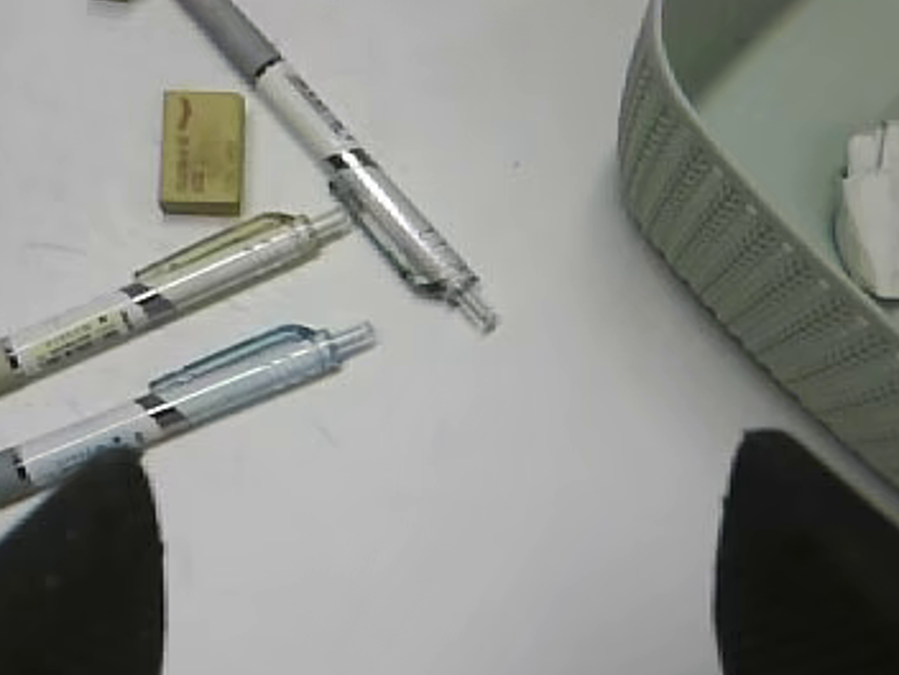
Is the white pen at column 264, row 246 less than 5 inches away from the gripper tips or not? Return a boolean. False
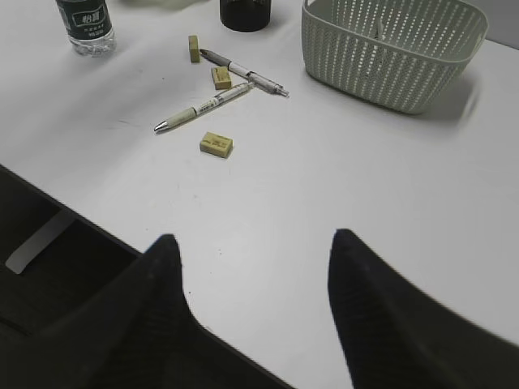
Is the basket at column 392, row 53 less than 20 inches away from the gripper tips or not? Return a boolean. True
